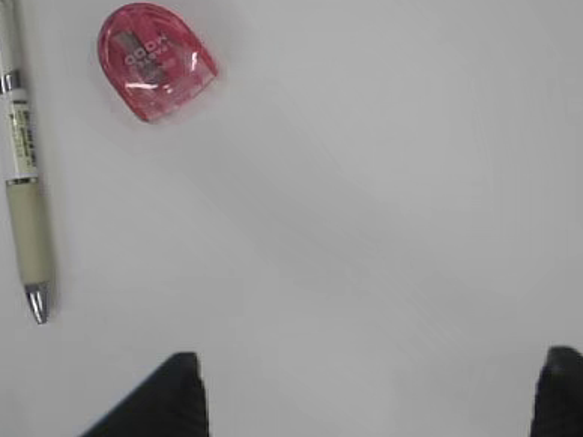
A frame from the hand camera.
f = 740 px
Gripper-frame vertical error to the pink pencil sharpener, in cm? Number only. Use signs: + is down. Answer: -0.9
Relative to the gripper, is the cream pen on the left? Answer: yes
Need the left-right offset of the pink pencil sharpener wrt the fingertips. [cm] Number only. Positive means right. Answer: -7.7
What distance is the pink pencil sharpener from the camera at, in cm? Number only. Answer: 28.3
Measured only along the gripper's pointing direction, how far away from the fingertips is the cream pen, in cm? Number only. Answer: 16.8
